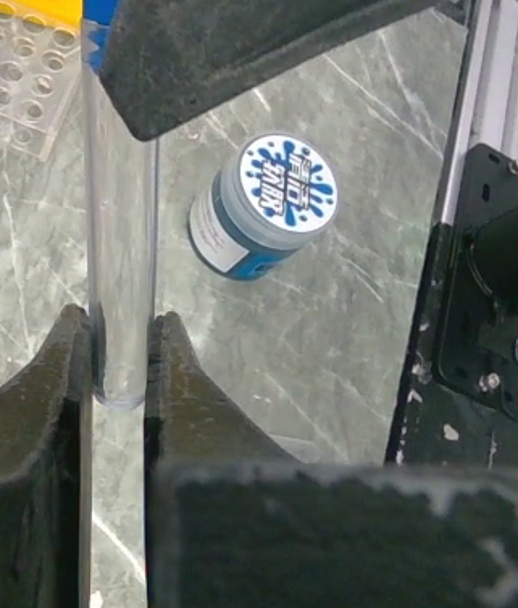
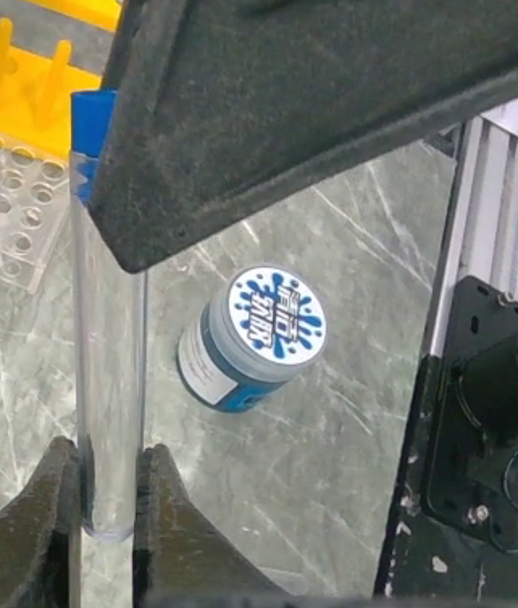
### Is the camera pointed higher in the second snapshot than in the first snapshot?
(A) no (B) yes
(B) yes

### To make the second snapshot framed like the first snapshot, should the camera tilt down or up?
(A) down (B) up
(A) down

